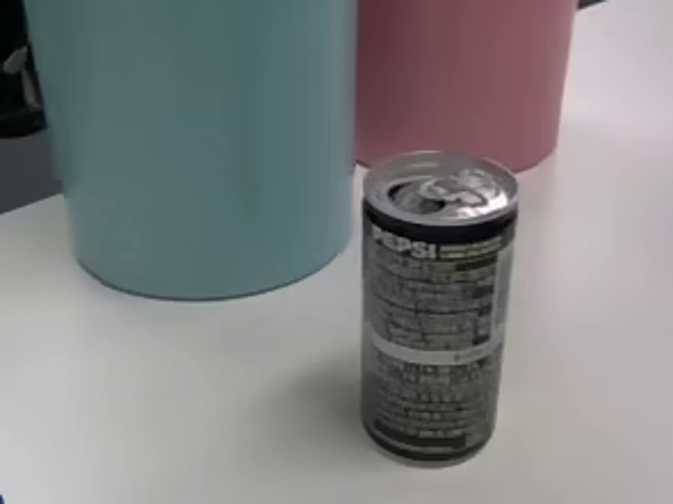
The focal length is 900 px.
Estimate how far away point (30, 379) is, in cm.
37.4
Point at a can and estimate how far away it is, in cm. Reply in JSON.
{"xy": [436, 249], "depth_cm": 28.2}
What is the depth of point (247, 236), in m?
0.41
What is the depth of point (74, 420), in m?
0.35
